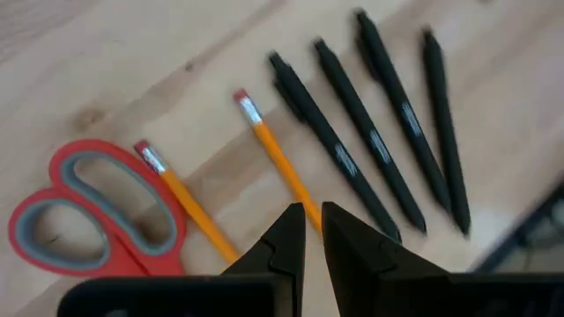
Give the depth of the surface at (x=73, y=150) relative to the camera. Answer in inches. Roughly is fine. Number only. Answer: 5
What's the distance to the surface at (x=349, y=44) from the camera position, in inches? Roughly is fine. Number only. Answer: 7
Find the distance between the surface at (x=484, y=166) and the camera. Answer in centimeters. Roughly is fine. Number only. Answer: 20
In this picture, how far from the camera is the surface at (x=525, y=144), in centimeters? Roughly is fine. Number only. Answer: 21
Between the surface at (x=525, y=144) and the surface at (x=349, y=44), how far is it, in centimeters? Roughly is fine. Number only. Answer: 15
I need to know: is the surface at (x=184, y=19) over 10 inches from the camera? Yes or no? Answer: No
